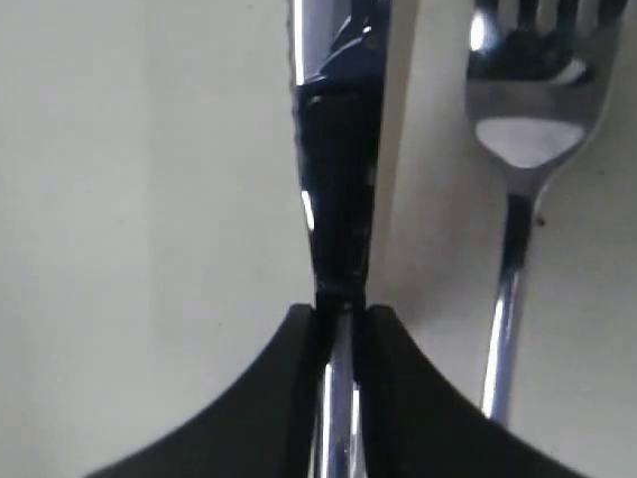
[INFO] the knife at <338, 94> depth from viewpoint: 8.4 cm
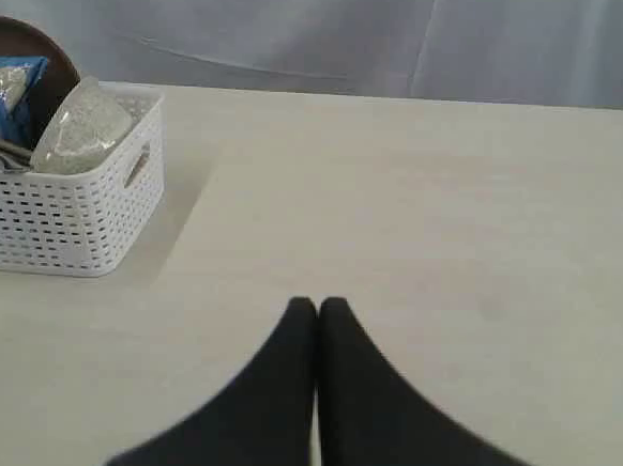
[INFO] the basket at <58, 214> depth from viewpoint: 34.8 cm
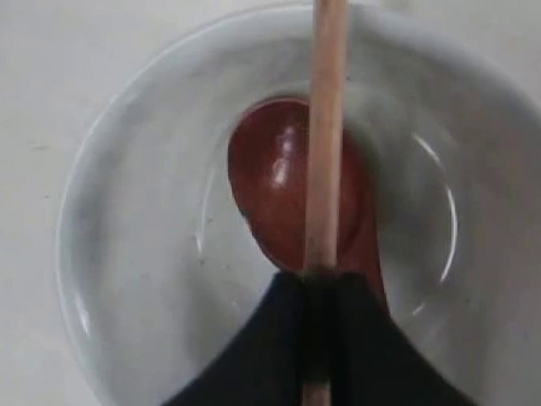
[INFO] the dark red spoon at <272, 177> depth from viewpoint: 16.6 cm
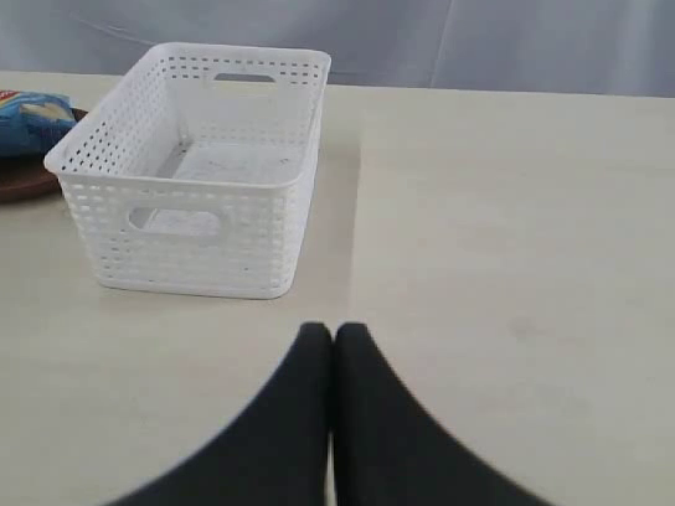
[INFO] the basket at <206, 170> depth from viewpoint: 50.4 cm
